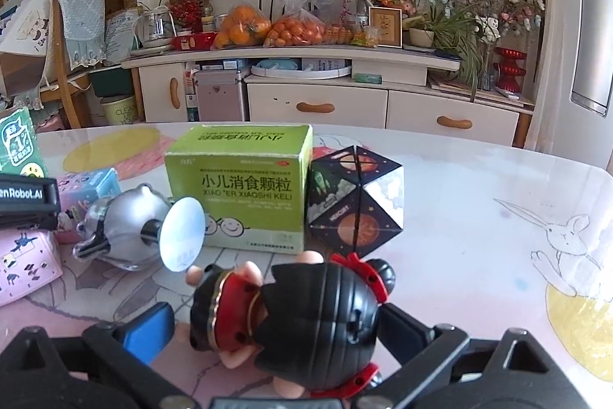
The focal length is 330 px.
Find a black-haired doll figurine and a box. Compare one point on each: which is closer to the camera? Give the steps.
Black-haired doll figurine: at (312, 323), depth ≈ 10.1 cm
Box: at (247, 173), depth ≈ 18.3 cm
Compare the depths: 10.1 < 18.3
Answer: black-haired doll figurine
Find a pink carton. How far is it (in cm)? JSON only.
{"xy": [8, 265], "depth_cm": 17.0}
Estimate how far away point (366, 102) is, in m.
1.11
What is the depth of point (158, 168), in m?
0.33
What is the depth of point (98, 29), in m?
1.27
